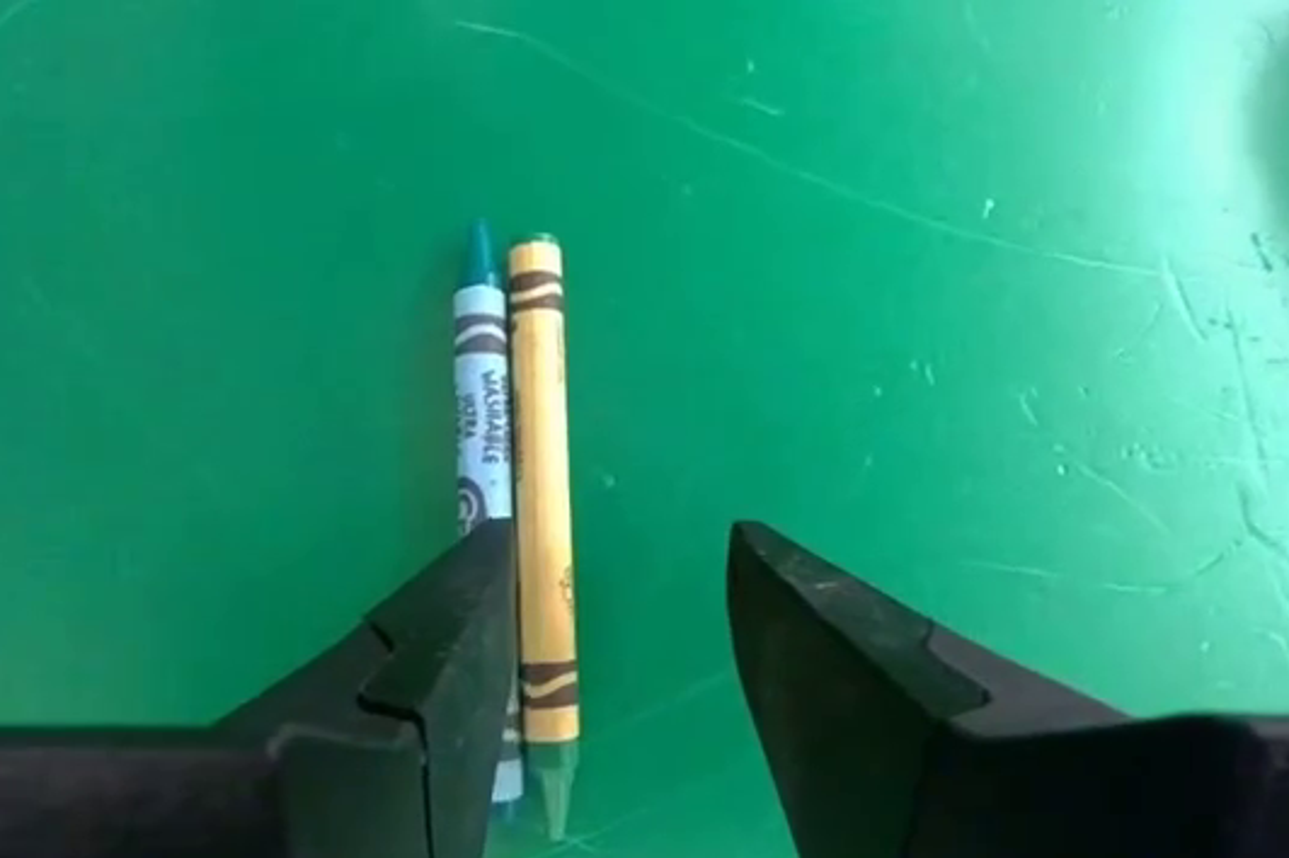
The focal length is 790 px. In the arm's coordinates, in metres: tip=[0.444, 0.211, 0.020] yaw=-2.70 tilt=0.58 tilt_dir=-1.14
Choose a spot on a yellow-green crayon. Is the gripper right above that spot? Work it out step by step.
Yellow-green crayon: at (546, 558)
Spot straight below the gripper: (630, 571)
Offset right in the picture ~ -0.013 m
Offset up in the picture ~ 0.002 m
Picture right, in the arm's axes = (cos(yaw), sin(yaw)) = (cos(-2.70), sin(-2.70)) = (-0.904, -0.427)
Picture up, in the arm's axes = (-sin(yaw), cos(yaw)) = (0.427, -0.904)
Move = offset right * picture right + offset up * picture up = -0.013 * (-0.904, -0.427) + 0.002 * (0.427, -0.904) = (0.013, 0.004) m
Target = tip + move = (0.444, 0.211) + (0.013, 0.004) = (0.457, 0.215) m
Distance to move = sqrt(0.013**2 + 0.004**2) = 0.014 m
Lined up (within 0.02 m)? 0.014 < 0.02, so yes
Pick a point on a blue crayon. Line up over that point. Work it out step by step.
Blue crayon: at (480, 342)
Spot straight below the gripper: (630, 571)
Offset right in the picture ~ -0.024 m
Offset up in the picture ~ 0.034 m
Picture right, in the arm's axes = (cos(yaw), sin(yaw)) = (cos(-2.70), sin(-2.70)) = (-0.904, -0.427)
Picture up, in the arm's axes = (-sin(yaw), cos(yaw)) = (0.427, -0.904)
Move = offset right * picture right + offset up * picture up = -0.024 * (-0.904, -0.427) + 0.034 * (0.427, -0.904) = (0.036, -0.020) m
Target = tip + move = (0.444, 0.211) + (0.036, -0.020) = (0.480, 0.191) m
Distance to move = sqrt(0.036**2 + (-0.020)**2) = 0.041 m
Lined up before the move (within 0.02 m)? 0.041 >= 0.02, so no
